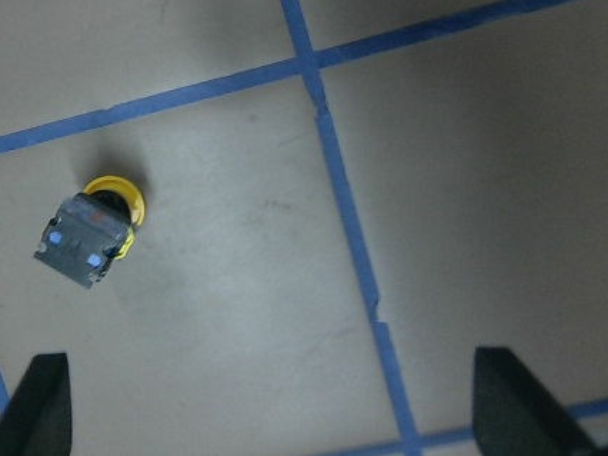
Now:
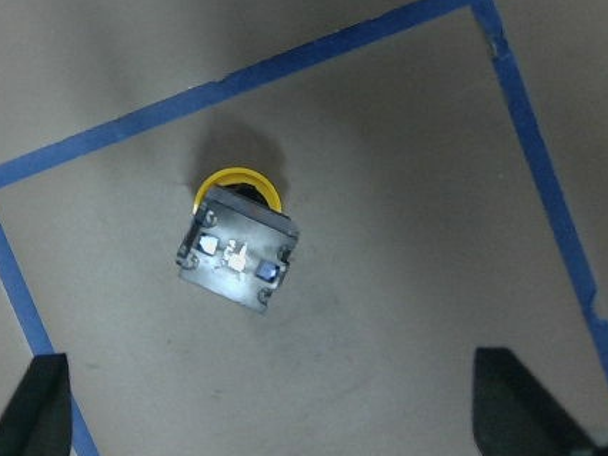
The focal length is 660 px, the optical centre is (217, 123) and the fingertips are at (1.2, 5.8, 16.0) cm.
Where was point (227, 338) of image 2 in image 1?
[98, 299]
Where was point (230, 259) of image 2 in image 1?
[70, 249]
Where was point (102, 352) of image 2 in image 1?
[7, 297]
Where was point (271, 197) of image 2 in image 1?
[135, 202]
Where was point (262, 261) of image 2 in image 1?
[91, 253]
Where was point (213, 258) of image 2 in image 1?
[58, 247]
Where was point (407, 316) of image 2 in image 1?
[234, 298]
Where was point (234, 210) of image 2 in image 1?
[77, 215]
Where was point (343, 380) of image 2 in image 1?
[183, 339]
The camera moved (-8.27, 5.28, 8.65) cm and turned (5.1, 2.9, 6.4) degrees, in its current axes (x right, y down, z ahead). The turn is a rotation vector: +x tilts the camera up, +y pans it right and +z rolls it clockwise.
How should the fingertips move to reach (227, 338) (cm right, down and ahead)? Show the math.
Match in image 1: (98, 299)
Lens distortion: small
Without the rotation = (98, 299) rotated by (-5.1, -2.9, -6.4) degrees = (84, 380)
Shift in x = 84 - 227 = -143 px
Pixels from centre = 84 - 217 = -133 px
Depth = (focal length * move right - pixels from centre * move ahead) / shift = (660 * (-8.27) - (-133) * 8.65) / (-143) = (-5458.2 - (-1150.45)) / (-143) = -4307.75 / (-143) = 30.1 cm
Right of the camera = (x - centre x) * depth / focal length = (227 - 217) * 30.1 / 660 = 0.5 cm
Down from the camera = (y - centre y) * depth / focal length = (338 - 123) * 30.1 / 660 = 9.8 cm
Offset = (right, down, depth) - fingertips = (0.5, 9.8, 30.1) - (1.2, 5.8, 16.0) = (-0.7, 4.0, 14.1) cm
Is that point where the fingertips would close? no
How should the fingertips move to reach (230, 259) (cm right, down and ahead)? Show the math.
Match in image 1: (70, 249)
Lens distortion: small
Without the rotation = (70, 249) rotated by (-5.1, -2.9, -6.4) degrees = (50, 331)
Shift in x = 50 - 230 = -180 px
Pixels from centre = 50 - 217 = -167 px
Depth = (focal length * move right - pixels from centre * move ahead) / shift = (660 * (-8.27) - (-167) * 8.65) / (-180) = (-5458.2 - (-1444.55)) / (-180) = -4013.65 / (-180) = 22.3 cm
Right of the camera = (x - centre x) * depth / focal length = (230 - 217) * 22.3 / 660 = 0.4 cm
Down from the camera = (y - centre y) * depth / focal length = (259 - 123) * 22.3 / 660 = 4.6 cm
Offset = (right, down, depth) - fingertips = (0.4, 4.6, 22.3) - (1.2, 5.8, 16.0) = (-0.8, -1.2, 6.3) cm
Is that point where the fingertips would close? no
